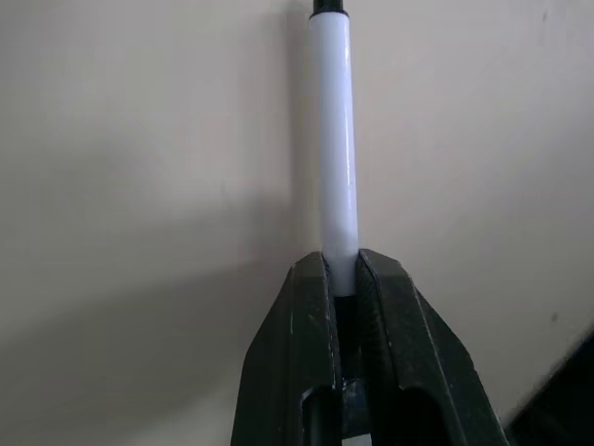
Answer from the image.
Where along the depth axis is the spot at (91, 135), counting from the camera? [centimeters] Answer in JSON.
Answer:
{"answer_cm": 8.7}
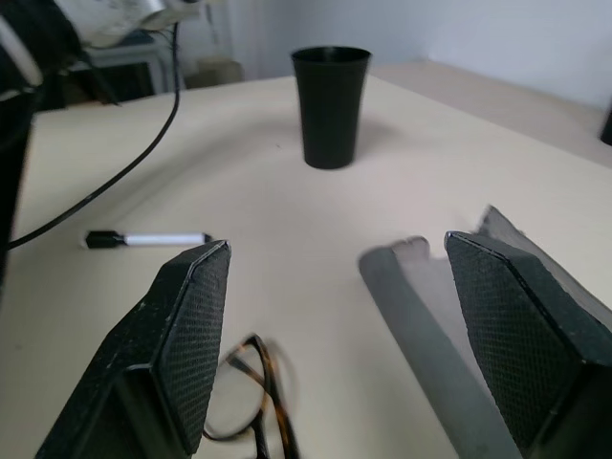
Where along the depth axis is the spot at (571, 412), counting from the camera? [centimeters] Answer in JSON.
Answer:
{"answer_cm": 5.8}
